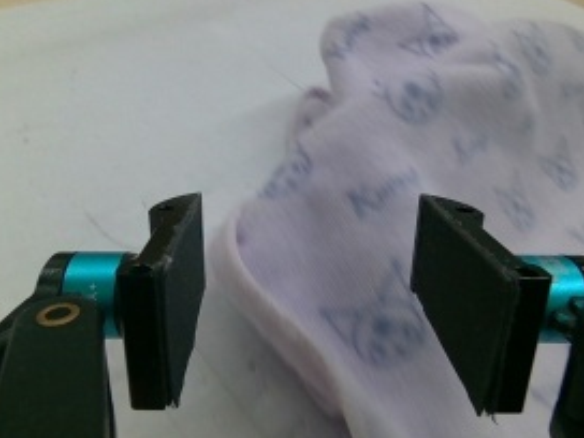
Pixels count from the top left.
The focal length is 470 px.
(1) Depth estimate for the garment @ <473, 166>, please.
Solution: ~8 in.
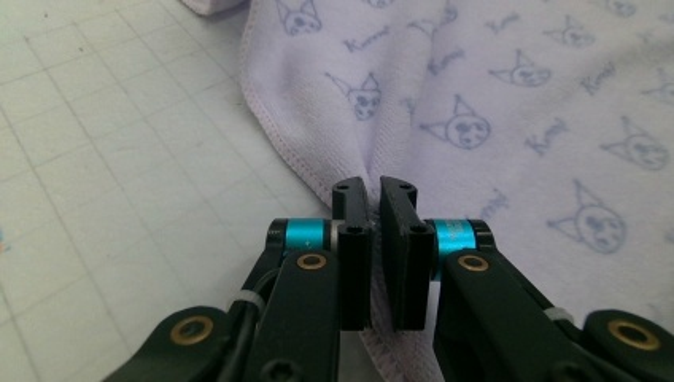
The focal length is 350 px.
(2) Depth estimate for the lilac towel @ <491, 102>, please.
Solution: ~6 in.
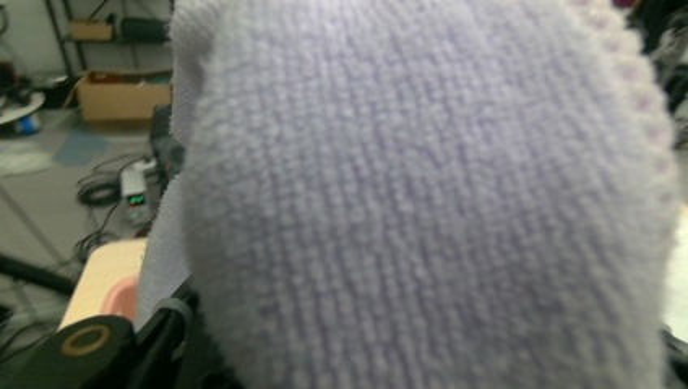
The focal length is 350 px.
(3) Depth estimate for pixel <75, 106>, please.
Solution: ~95 in.
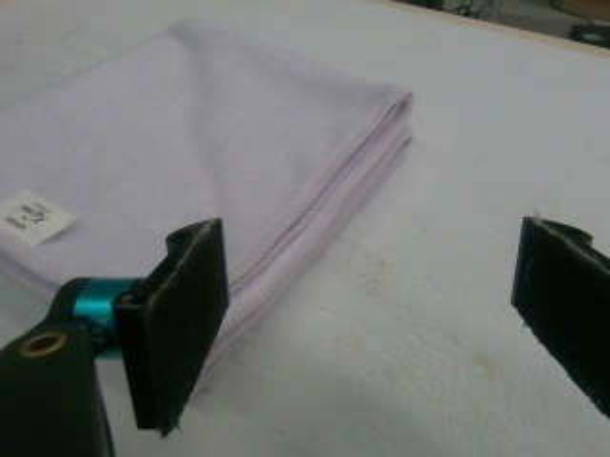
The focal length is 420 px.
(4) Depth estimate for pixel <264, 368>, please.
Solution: ~6 in.
